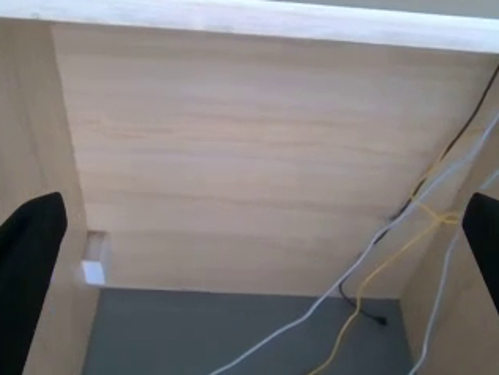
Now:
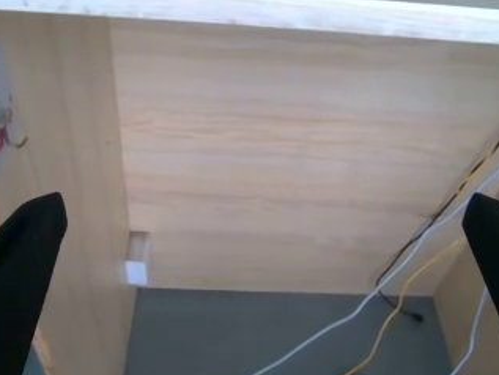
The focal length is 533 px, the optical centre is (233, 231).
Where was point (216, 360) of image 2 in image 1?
[174, 360]
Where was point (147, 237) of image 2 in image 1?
[105, 236]
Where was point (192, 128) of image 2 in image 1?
[141, 128]
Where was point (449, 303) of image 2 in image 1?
[412, 306]
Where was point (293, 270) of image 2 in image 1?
[255, 271]
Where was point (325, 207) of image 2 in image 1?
[281, 208]
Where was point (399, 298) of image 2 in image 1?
[357, 300]
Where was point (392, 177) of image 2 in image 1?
[346, 178]
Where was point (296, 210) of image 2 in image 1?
[252, 211]
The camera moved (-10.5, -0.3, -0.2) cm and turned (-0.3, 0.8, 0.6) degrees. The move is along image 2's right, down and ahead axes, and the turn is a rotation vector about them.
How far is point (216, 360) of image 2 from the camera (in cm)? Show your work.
Same point in image 1: (174, 360)
Lens distortion: small
Corrected for the turn = (174, 360) rotated by (0.3, -0.8, -0.6) degrees = (168, 358)
Parallax in x = 168 - 216 = -48 px
Pixels from centre = 168 - 233 = -65 px
Depth = (focal length * move right - pixels from centre * move ahead) / parallax = (533 * (-10.5) - (-65) * (-0.2)) / (-48) = (-5596.5 - 13) / (-48) = -5609.5 / (-48) = 116.9 cm
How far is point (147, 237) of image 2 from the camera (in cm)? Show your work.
Same point in image 1: (105, 236)
Lens distortion: small
Corrected for the turn = (105, 236) rotated by (0.3, -0.8, -0.6) degrees = (97, 235)
Parallax in x = 97 - 147 = -50 px
Pixels from centre = 97 - 233 = -136 px
Depth = (focal length * move right - pixels from centre * move ahead) / parallax = (533 * (-10.5) - (-136) * (-0.2)) / (-50) = (-5596.5 - 27.2) / (-50) = -5623.7 / (-50) = 112.5 cm
